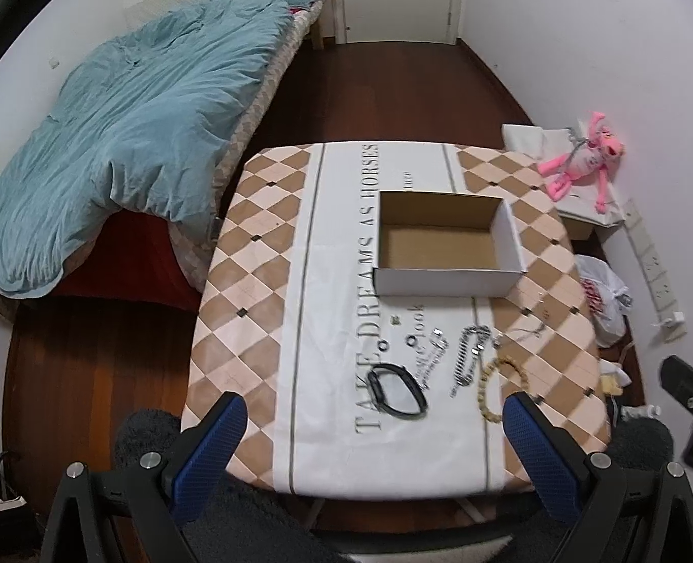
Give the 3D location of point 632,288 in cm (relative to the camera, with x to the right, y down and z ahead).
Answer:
(87.1, 0.3, 65.7)

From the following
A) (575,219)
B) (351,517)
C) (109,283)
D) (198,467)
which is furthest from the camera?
(575,219)

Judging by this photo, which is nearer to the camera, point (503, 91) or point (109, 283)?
point (109, 283)

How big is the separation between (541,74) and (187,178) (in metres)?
1.441

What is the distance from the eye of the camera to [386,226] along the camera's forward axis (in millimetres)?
449

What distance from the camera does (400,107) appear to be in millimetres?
1373

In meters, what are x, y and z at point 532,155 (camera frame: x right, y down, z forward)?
(0.626, -0.448, 0.872)

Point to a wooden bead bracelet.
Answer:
[494,386]

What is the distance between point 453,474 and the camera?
286 mm

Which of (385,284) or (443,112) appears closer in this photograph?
(385,284)

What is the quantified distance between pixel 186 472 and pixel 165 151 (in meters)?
0.527

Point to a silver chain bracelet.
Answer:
(469, 356)

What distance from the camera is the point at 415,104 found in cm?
138.2

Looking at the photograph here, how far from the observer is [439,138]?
1236mm

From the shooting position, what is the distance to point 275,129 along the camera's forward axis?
1354mm

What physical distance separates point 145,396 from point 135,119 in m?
0.797

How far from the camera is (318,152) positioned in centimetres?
55.0

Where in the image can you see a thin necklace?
[528,332]

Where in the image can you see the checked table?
(248, 273)

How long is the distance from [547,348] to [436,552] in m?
0.300

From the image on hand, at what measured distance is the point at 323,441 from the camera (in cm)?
32.0

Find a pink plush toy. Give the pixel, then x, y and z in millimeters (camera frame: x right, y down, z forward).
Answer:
[585,162], at (739, -398, 720)

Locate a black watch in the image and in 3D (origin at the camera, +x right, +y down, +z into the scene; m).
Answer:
[397, 391], at (0.058, 0.126, 0.341)
